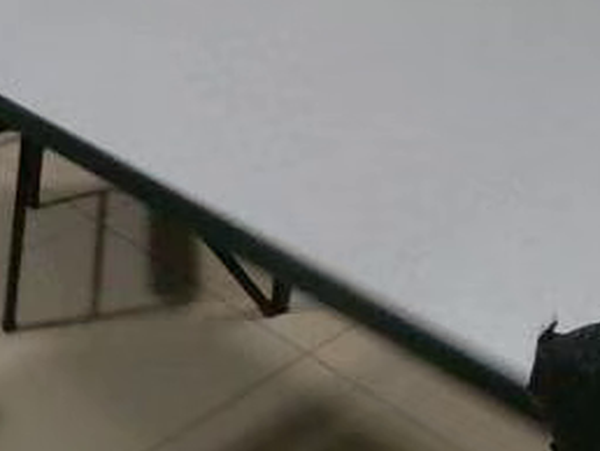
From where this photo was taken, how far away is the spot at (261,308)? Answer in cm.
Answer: 131.3 centimeters.
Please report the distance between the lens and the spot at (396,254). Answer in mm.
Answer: 313 millimeters.
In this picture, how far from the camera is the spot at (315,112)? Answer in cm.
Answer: 39.9 centimeters.
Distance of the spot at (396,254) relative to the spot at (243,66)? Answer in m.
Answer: 0.161 meters.
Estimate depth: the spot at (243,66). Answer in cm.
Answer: 43.8 centimeters.
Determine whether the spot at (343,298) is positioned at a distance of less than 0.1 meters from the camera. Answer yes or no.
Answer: No.
